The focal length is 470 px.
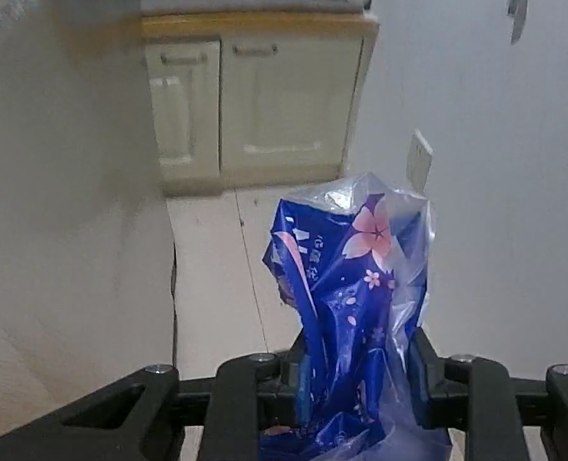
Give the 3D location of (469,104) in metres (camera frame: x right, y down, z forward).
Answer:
(0.296, -0.206, 0.700)

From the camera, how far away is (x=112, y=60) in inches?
23.76

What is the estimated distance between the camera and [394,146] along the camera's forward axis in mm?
1003

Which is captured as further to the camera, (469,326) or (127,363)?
(469,326)

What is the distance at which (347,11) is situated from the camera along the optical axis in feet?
3.40

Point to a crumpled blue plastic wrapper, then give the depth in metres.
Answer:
[349,273], 0.132 metres

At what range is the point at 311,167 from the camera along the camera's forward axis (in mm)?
1316

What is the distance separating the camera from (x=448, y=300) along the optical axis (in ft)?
2.71

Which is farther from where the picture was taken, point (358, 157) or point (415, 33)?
point (358, 157)

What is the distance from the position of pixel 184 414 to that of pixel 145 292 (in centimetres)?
66.8

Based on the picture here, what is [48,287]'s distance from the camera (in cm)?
33.1

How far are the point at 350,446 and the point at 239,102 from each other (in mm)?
1087

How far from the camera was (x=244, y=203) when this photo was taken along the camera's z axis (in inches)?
50.60

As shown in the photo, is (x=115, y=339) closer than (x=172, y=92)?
Yes

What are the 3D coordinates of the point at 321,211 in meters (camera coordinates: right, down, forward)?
(0.011, -0.006, 0.146)

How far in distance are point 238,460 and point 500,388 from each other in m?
0.05

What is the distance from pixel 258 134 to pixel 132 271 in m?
0.64

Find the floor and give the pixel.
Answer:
(214, 273)

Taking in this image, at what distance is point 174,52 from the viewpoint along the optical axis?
0.99m
